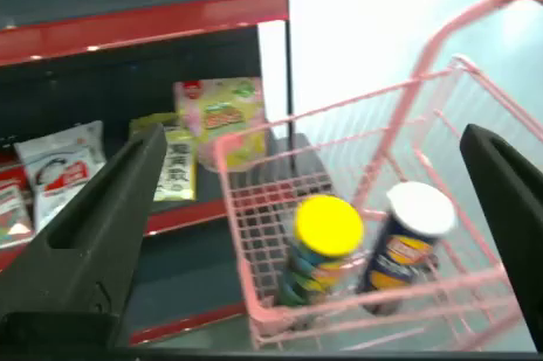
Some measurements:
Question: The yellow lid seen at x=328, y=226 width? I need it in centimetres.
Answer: 7.0cm

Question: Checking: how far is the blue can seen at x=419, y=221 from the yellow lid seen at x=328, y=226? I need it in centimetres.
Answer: 9.7cm

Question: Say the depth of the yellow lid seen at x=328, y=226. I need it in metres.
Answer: 0.387m

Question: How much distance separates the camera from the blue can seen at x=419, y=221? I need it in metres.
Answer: 0.400m

